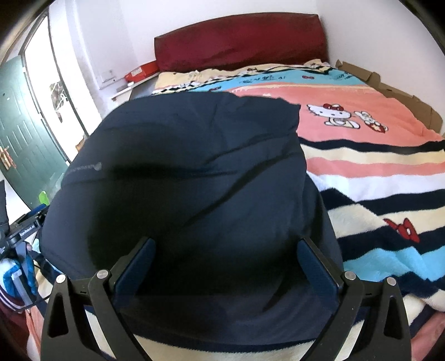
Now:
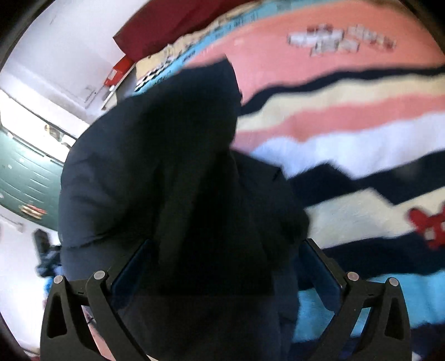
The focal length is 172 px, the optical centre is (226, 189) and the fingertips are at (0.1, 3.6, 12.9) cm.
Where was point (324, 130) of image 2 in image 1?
[331, 172]
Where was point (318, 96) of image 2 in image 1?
[328, 151]
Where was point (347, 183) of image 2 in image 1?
[346, 201]
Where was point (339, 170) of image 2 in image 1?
[341, 193]
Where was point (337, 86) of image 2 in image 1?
[341, 148]
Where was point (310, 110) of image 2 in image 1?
[323, 158]
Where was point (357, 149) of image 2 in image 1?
[351, 186]
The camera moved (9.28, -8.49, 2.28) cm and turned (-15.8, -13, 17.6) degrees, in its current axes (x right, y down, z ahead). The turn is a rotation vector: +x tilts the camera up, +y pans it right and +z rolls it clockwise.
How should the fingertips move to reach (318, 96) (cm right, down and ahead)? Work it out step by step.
Match in image 1: (328, 151)
Lens distortion: too large to triangulate
Depth ≈ 18.4 cm
Right of the camera ≈ 12.5 cm
Down from the camera ≈ -12.6 cm
From the fingertips = (right, down, depth) - fingertips = (12.5, -12.6, 18.4) - (0.1, 3.6, 12.9) = (12.4, -16.2, 5.5) cm
Between the fingers? no
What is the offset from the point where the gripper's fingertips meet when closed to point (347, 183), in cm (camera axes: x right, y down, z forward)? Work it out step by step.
Match in image 1: (346, 201)
Lens distortion: too large to triangulate
Depth ≈ 12.5 cm
Right of the camera ≈ 10.7 cm
Down from the camera ≈ -0.5 cm
From the fingertips = (right, down, depth) - fingertips = (10.7, -0.5, 12.5) - (0.1, 3.6, 12.9) = (10.6, -4.1, -0.4) cm
Between the fingers? no
